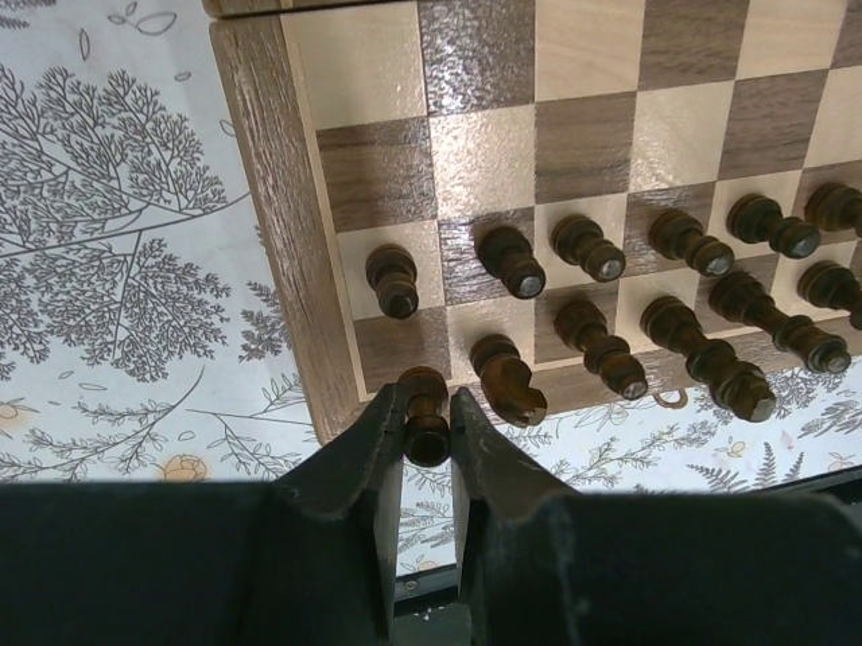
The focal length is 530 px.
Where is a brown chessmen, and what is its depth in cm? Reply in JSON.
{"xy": [579, 323], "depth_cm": 17.6}
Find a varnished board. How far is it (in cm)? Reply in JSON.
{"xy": [447, 120], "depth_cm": 14.5}
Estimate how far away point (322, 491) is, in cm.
7.4
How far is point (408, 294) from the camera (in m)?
0.142
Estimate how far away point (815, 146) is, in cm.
16.8
